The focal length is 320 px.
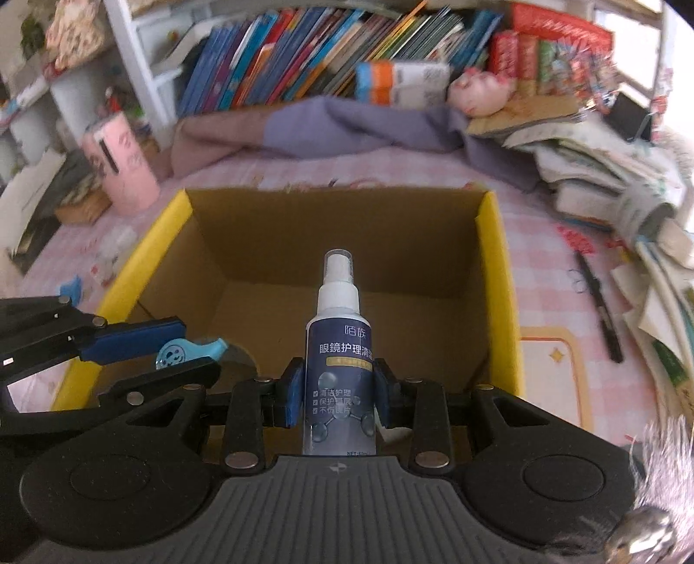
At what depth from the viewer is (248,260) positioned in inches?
11.66

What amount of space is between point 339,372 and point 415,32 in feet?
1.813

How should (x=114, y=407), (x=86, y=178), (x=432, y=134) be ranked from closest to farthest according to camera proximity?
(x=114, y=407)
(x=432, y=134)
(x=86, y=178)

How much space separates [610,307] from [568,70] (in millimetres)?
386

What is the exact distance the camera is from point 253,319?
0.299m

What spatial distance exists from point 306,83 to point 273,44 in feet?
0.342

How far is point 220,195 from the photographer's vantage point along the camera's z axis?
0.239 metres

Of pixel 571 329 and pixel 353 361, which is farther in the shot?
pixel 571 329

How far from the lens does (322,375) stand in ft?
0.411

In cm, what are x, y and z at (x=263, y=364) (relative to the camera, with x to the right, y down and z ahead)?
(-6.1, 6.5, 26.9)

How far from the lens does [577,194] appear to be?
28.6 cm

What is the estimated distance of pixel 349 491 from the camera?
1.82 inches

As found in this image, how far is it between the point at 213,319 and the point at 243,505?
28.5 cm

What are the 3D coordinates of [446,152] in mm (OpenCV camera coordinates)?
(168, -207, 440)

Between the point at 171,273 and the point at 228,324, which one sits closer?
the point at 171,273

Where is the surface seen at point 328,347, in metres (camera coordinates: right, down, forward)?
(-0.003, 0.024, 0.131)

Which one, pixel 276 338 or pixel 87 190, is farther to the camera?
pixel 87 190

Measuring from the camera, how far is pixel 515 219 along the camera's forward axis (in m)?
0.339

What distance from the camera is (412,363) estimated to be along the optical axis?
9.92 inches

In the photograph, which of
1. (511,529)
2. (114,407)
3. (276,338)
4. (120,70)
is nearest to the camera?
(511,529)

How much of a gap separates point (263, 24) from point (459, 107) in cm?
37.7

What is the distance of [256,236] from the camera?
26.9cm

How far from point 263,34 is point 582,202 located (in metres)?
0.577
